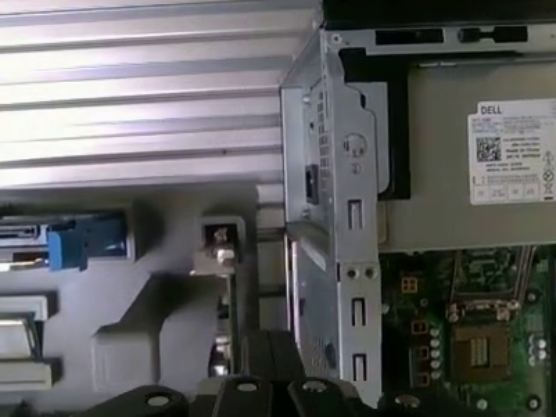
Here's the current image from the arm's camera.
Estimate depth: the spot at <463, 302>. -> Close to 0.384 metres.
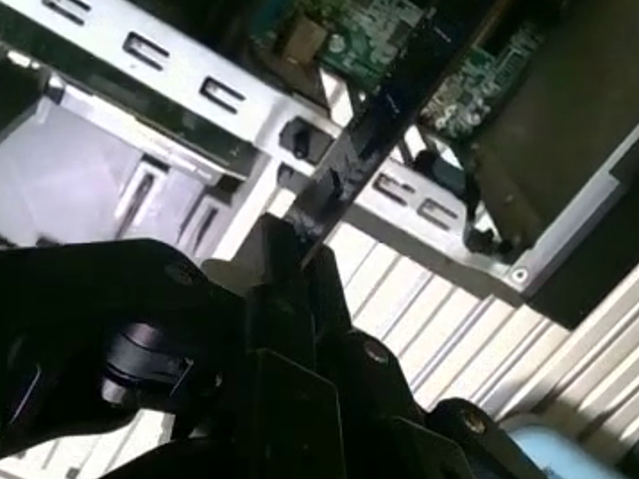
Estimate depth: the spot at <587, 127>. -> Close to 0.275 metres.
